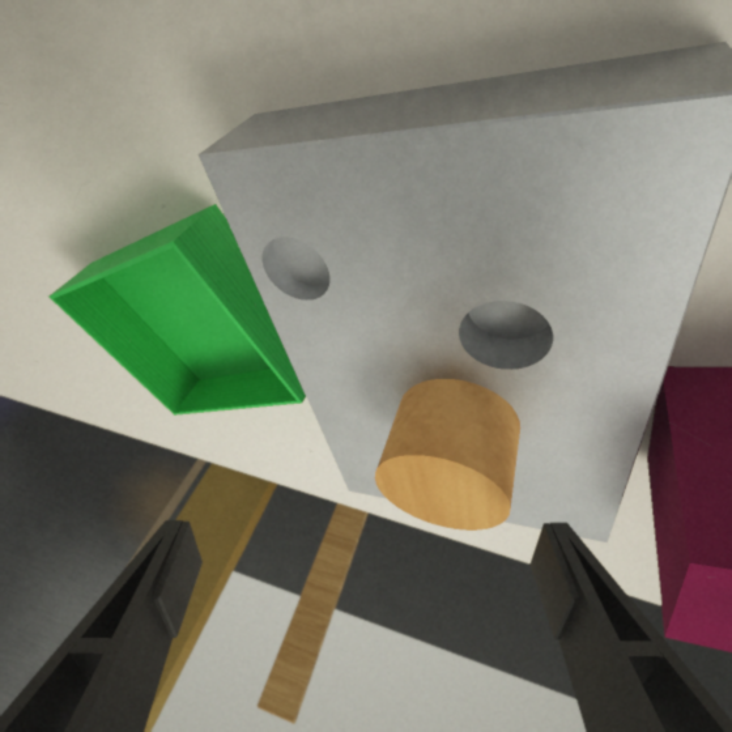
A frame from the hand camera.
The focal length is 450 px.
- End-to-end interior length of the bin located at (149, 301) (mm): 77
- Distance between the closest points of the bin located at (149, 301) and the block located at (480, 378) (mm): 6
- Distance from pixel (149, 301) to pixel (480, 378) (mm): 145
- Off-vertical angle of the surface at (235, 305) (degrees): 0
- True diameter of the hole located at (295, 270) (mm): 19
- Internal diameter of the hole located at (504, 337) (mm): 23
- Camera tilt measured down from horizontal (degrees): 40
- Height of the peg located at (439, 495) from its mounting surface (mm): 27
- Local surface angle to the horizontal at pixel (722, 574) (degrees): 2
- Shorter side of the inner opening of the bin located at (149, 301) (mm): 68
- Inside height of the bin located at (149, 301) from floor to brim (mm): 22
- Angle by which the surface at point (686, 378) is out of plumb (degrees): 0
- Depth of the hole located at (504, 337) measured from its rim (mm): 12
